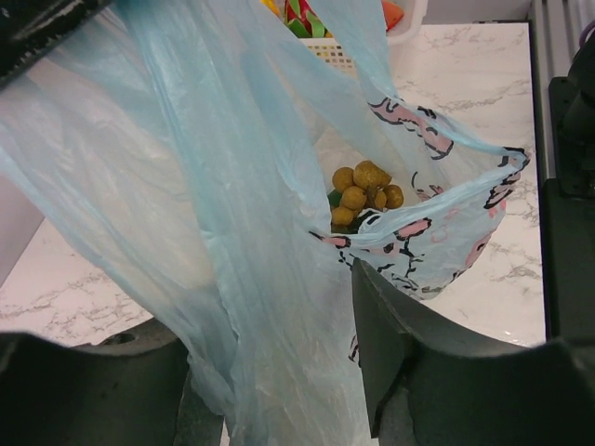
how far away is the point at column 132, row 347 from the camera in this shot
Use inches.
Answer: 2.5 inches
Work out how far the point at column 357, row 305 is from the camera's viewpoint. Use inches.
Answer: 5.6 inches
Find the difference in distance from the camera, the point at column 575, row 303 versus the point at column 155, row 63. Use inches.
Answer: 11.5 inches
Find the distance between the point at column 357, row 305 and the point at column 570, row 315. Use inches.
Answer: 13.6 inches
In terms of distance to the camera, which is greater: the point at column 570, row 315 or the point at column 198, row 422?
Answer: the point at column 570, row 315
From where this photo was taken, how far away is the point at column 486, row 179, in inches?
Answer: 7.3 inches
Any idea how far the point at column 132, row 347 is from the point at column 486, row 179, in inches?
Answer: 7.0 inches
